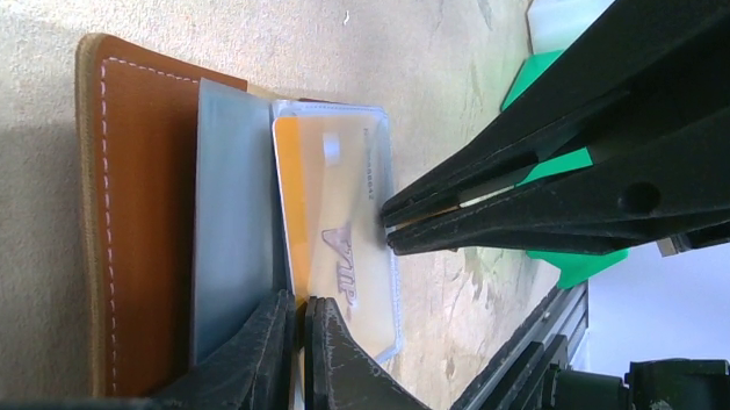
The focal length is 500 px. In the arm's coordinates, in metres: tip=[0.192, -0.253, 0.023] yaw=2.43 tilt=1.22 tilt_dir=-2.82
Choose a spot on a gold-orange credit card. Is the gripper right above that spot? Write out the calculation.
Gold-orange credit card: at (330, 143)
Spot straight below the gripper: (259, 302)
Offset right in the image ≈ 0.002 m
Offset up in the image ≈ 0.048 m
Image right, in the arm's axes = (cos(yaw), sin(yaw)) = (cos(2.43), sin(2.43)) = (-0.757, 0.653)
Image up, in the arm's axes = (-sin(yaw), cos(yaw)) = (-0.653, -0.757)
Move = offset right × image right + offset up × image up = 0.002 × (-0.757, 0.653) + 0.048 × (-0.653, -0.757) = (-0.033, -0.035) m
Goal = tip + move = (0.192, -0.253) + (-0.033, -0.035) = (0.159, -0.288) m
Length of the move = √((-0.033)² + (-0.035)²) = 0.048 m
Lined up (within 0.02 m)? 0.048 ≥ 0.02, so no
